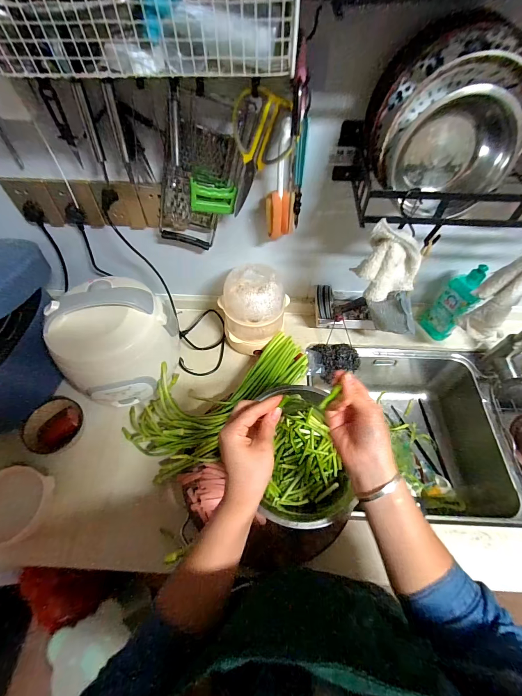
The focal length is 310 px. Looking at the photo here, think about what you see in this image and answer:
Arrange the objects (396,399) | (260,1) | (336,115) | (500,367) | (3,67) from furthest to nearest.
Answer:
(396,399), (500,367), (336,115), (3,67), (260,1)

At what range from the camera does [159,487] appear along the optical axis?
1.982 feet

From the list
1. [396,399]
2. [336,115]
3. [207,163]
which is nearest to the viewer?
[336,115]

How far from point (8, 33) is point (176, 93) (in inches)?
7.52

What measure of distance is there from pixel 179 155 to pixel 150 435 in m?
0.50

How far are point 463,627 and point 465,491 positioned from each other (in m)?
0.52

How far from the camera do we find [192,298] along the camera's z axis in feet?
2.62

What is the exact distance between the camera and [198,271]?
2.612 feet

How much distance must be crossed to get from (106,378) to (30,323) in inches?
7.88

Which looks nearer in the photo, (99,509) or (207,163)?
(207,163)

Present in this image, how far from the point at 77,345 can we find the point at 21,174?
0.33 m

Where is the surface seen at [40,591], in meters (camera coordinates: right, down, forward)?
(-0.736, 0.811, 1.025)

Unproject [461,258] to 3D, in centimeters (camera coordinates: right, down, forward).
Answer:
(45.1, -20.0, 69.1)

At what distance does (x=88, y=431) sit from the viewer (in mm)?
665

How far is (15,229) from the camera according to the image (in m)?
0.65

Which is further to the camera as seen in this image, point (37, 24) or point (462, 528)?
point (462, 528)

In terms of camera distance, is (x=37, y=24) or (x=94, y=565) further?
(x=94, y=565)

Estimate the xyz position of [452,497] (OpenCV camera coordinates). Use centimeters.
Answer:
(45.9, 35.8, 73.7)

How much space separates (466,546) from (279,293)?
0.57 m

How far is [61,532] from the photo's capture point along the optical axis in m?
0.60

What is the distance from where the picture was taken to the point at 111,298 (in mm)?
579

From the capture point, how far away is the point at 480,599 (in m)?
0.32

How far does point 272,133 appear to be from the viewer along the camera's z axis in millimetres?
451
